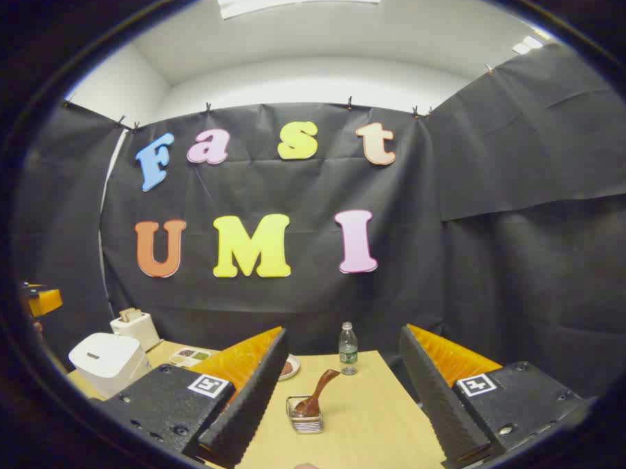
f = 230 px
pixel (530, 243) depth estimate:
47 cm
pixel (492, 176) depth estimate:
64 cm
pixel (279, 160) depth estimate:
105 cm
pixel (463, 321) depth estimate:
75 cm
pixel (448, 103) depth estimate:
84 cm
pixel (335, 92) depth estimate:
115 cm
